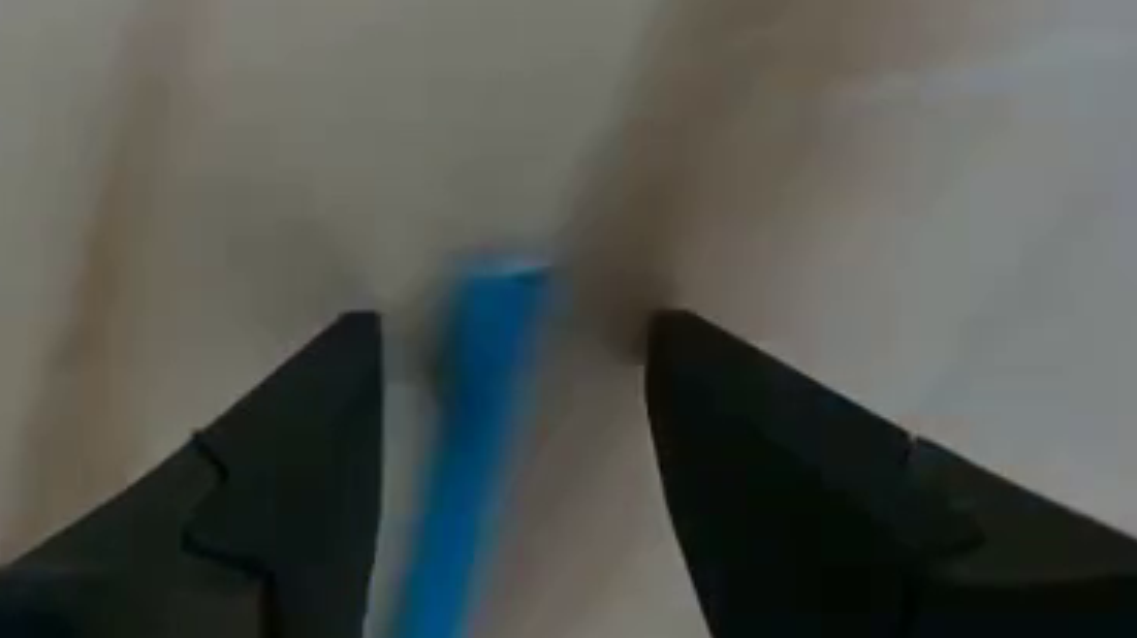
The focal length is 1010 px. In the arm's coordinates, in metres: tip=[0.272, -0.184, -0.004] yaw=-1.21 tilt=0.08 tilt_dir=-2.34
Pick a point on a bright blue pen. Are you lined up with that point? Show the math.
Bright blue pen: at (472, 475)
Going straight down, the gripper lands at: (522, 349)
Error right in the image ≈ -0.005 m
Error up in the image ≈ -0.017 m
Image right, in the arm's axes = (cos(yaw), sin(yaw)) = (cos(-1.21), sin(-1.21)) = (0.353, -0.936)
Image up, in the arm's axes = (-sin(yaw), cos(yaw)) = (0.936, 0.353)
Move = error right × image right + error up × image up = -0.005 × (0.353, -0.936) + (-0.017) × (0.936, 0.353) = (-0.018, -0.001) m
Goal = tip + move = (0.272, -0.184) + (-0.018, -0.001) = (0.254, -0.185) m
Distance to move = √((-0.018)² + (-0.001)²) = 0.018 m
Lined up (within 0.02 m)? 0.018 < 0.02, so yes
